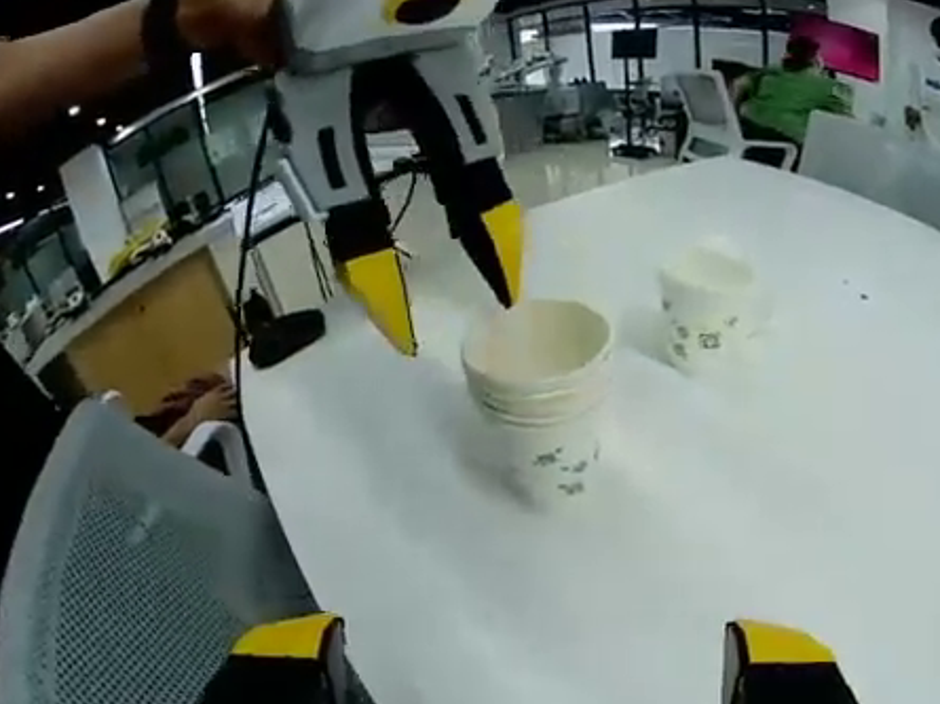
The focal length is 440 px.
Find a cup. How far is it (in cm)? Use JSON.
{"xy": [535, 358], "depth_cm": 24.3}
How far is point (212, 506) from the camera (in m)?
0.251
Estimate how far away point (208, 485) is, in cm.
25.6
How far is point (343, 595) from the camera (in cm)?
23.5
